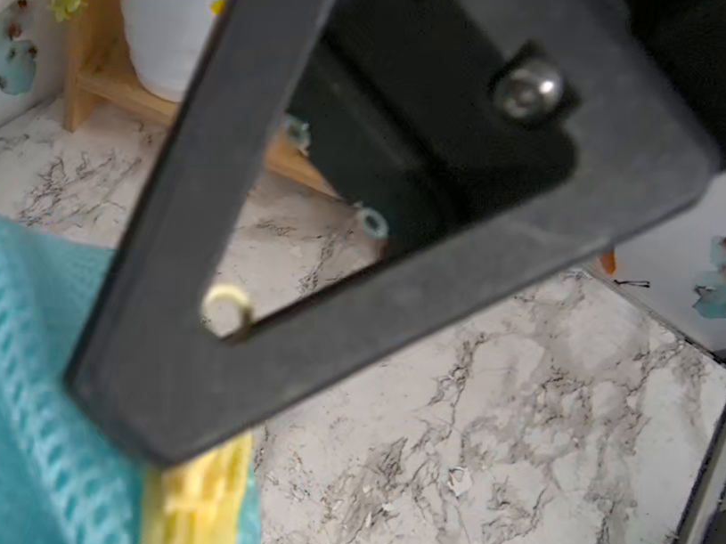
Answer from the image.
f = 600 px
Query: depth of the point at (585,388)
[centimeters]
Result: Roughly 63.8 cm.
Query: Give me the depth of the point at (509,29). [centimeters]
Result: 7.9 cm, roughly.
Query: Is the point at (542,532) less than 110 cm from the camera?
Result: yes
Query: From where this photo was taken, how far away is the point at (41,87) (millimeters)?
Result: The depth is 602 mm.
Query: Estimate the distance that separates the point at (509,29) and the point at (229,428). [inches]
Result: Looks like 2.1 in.
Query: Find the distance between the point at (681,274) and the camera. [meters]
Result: Depth: 0.760 m.
